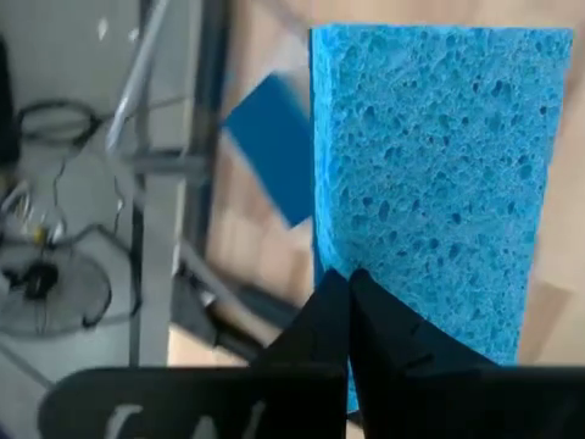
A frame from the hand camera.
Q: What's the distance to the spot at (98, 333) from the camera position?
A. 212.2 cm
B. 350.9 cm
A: A
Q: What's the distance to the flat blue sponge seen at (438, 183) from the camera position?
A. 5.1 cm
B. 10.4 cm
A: B
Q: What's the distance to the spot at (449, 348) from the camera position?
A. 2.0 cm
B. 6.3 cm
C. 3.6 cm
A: B
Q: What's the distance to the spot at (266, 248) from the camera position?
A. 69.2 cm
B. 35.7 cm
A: B
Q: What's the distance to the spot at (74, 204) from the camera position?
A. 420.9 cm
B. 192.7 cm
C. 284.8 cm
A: B
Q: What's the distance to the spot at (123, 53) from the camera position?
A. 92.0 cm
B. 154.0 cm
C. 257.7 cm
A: B
